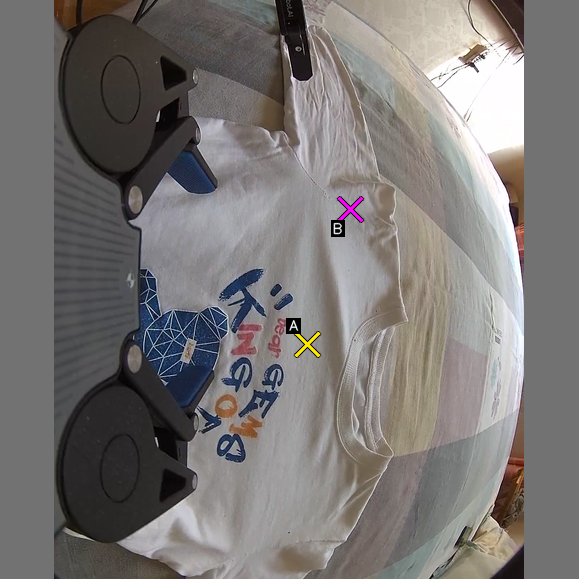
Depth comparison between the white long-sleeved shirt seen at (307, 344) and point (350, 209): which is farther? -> point (350, 209)
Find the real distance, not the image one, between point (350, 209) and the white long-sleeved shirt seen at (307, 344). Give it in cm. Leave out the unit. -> 14.9
